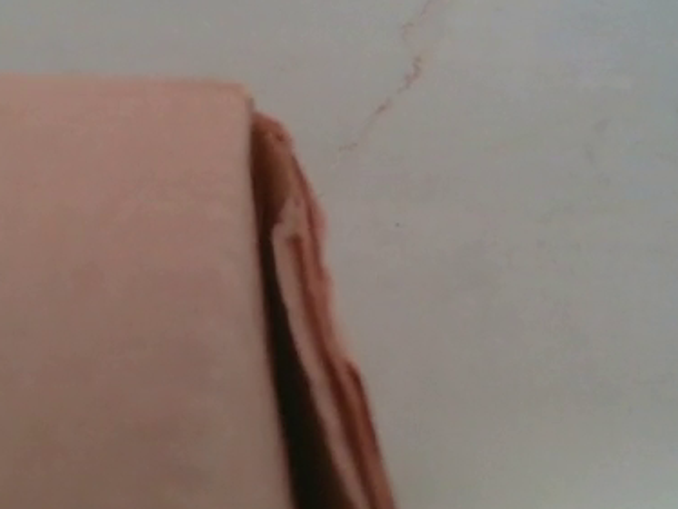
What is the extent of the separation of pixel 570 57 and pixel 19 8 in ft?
0.336

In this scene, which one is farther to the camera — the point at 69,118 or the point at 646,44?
the point at 646,44

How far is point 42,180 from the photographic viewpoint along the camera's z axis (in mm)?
108

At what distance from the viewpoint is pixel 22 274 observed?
93 millimetres

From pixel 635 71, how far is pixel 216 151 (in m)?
0.082

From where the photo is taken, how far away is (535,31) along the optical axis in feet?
0.462

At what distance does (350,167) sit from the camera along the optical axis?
131 millimetres

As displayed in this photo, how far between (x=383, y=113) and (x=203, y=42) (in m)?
0.035

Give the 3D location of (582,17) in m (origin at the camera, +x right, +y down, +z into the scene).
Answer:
(0.046, -0.045, 0.143)

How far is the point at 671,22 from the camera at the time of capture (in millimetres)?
145

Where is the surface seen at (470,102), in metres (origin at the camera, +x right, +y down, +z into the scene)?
(0.024, -0.028, 0.137)

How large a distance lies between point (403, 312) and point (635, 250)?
1.78 inches

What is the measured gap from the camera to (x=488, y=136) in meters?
0.136

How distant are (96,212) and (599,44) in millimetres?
99

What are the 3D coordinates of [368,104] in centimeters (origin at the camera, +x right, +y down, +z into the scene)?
(0.5, -2.7, 13.3)

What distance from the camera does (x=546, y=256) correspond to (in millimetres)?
134

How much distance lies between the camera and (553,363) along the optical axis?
0.432ft

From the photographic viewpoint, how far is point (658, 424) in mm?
133

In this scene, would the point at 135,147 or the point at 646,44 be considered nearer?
the point at 135,147
